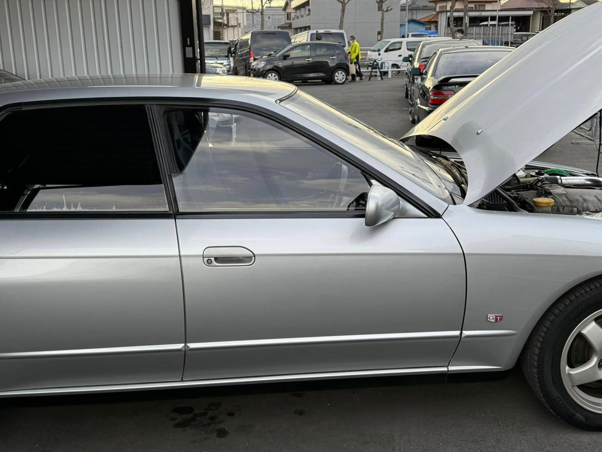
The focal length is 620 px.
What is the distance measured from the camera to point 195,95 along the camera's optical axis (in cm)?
267

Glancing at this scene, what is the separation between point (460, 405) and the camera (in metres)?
3.09

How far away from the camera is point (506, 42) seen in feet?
123

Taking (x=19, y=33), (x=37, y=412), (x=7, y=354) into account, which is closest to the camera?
(x=7, y=354)

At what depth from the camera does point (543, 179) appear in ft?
12.2

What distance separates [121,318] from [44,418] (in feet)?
3.12

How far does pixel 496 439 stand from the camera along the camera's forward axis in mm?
2797

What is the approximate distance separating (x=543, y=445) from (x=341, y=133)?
166 centimetres

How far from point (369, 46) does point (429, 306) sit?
64.2 m

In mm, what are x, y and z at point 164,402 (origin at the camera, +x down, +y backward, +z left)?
(900, -3186, 696)

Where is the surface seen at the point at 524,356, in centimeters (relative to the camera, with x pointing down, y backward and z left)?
(60, -283, -103)

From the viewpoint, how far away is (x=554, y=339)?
2.68 m

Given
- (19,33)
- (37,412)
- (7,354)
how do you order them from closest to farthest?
(7,354)
(37,412)
(19,33)

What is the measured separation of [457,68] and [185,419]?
8.79 metres

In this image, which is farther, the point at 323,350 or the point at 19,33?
the point at 19,33

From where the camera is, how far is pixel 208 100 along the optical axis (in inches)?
105

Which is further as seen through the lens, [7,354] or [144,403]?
[144,403]

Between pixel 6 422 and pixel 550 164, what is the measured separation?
12.1ft

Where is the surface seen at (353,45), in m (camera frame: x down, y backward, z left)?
(-7.52, -25.56, -2.17)

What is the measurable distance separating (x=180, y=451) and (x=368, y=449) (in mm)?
837

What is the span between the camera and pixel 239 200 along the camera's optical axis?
8.72ft

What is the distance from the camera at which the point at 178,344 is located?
260cm

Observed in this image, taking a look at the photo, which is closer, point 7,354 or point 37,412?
point 7,354
